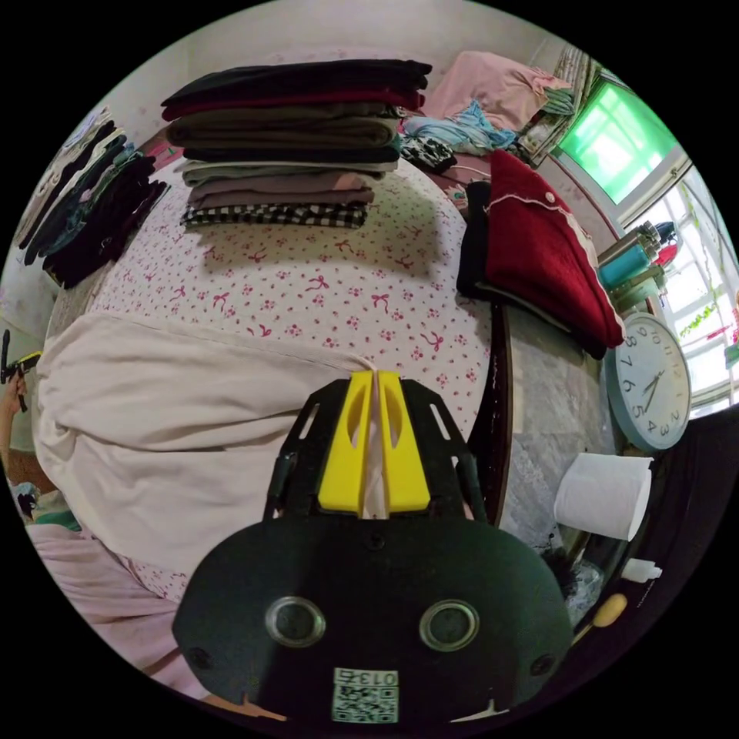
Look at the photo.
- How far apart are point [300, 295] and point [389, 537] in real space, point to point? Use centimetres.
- About 29.8 cm, straight-line.
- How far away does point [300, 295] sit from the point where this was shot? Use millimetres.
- That's 280 mm.
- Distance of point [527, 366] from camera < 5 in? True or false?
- False
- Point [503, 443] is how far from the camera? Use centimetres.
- It's roughly 25.8 cm from the lens.
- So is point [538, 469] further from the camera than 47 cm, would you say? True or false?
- False
